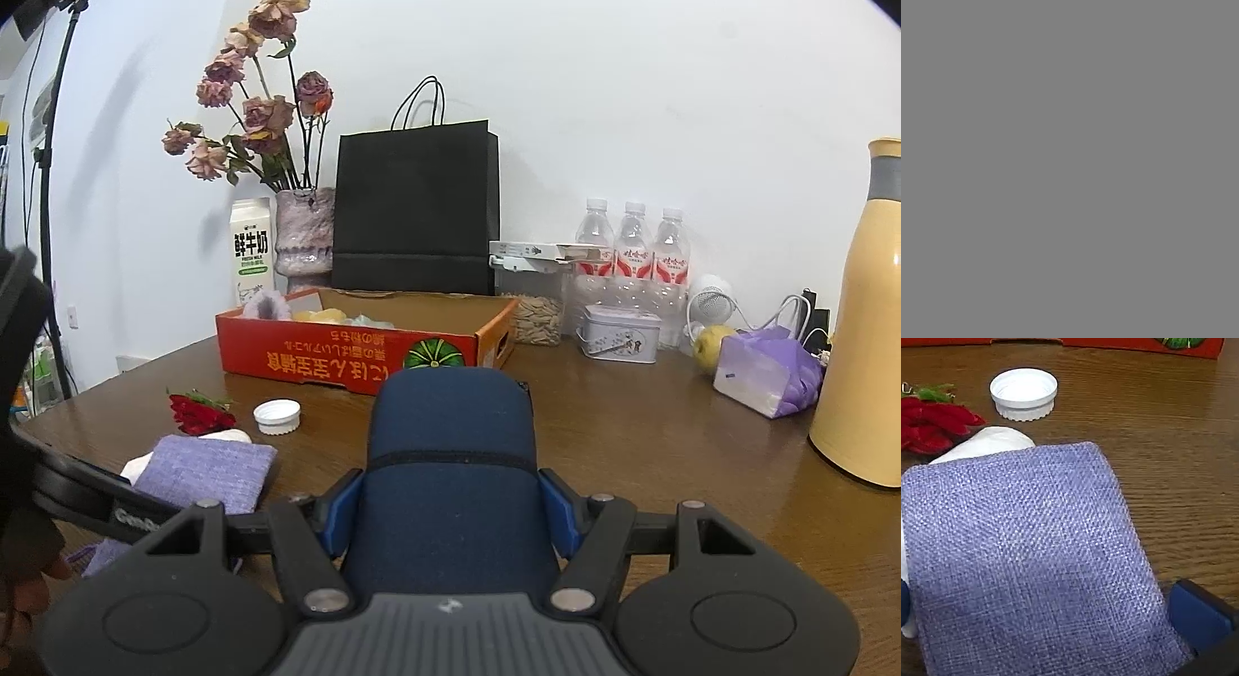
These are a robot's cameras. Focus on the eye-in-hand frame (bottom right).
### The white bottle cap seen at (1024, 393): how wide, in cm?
4.0 cm

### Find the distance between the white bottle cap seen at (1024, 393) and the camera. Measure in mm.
237 mm

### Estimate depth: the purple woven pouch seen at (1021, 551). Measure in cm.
15.1 cm

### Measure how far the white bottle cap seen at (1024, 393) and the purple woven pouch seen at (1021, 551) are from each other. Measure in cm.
11.7 cm

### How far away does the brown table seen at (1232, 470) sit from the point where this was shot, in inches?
8.3 in

